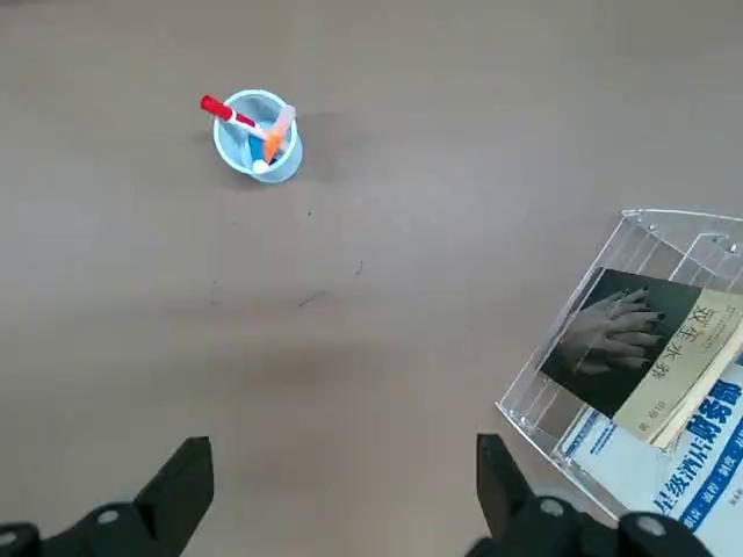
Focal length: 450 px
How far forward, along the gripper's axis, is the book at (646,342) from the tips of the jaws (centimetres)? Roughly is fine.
about 32 centimetres
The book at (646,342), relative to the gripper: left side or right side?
right
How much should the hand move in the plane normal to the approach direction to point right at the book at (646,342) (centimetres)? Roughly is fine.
30 centimetres right, 5 centimetres down
